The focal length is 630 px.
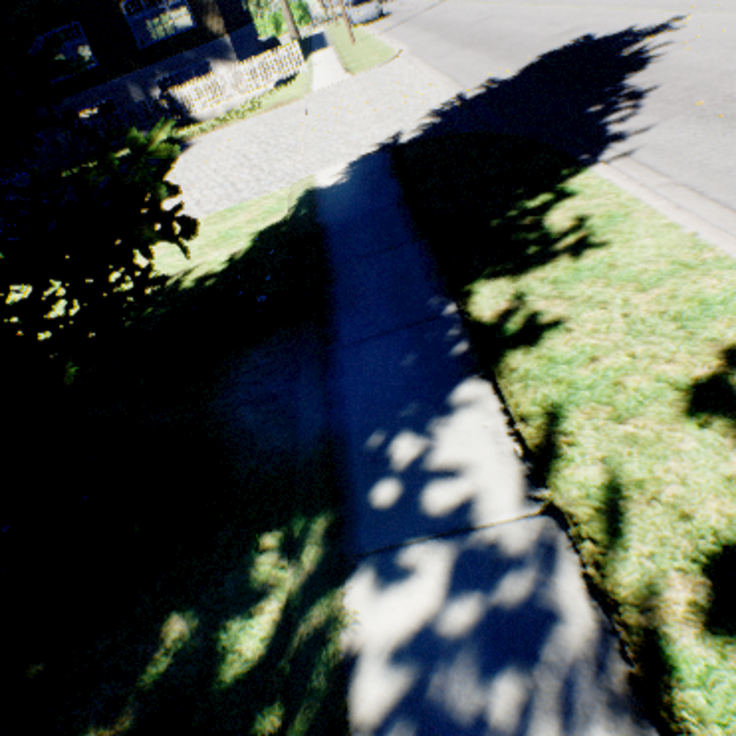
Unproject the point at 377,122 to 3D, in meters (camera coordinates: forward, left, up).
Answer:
(12.53, -0.20, 5.08)

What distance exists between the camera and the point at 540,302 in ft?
16.8

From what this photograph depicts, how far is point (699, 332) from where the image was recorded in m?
4.30

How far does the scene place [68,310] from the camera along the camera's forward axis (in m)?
4.06

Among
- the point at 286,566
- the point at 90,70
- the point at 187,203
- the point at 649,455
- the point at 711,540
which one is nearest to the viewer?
the point at 711,540

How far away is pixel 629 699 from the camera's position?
2730 mm

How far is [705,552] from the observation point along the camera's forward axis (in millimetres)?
3108

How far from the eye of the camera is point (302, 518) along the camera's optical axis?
13.2ft

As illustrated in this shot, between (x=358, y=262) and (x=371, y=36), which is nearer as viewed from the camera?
(x=358, y=262)

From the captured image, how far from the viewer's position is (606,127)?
8.28 meters

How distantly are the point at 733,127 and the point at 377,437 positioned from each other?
564 cm

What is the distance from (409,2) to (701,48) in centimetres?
3714

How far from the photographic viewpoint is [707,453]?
353cm

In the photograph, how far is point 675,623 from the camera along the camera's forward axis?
2.90 metres

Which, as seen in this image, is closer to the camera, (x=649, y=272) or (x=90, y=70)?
(x=649, y=272)

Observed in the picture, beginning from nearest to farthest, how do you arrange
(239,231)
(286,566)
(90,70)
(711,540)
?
(711,540), (286,566), (239,231), (90,70)

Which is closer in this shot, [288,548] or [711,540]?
[711,540]

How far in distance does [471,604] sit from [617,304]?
2594 mm

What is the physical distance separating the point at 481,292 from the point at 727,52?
6.90 meters

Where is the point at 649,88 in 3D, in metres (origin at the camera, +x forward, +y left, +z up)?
(9.01, -3.99, 4.02)

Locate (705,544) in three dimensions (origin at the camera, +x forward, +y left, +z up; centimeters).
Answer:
(314, -147, -75)

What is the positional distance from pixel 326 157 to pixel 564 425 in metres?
8.97

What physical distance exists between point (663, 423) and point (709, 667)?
137 centimetres
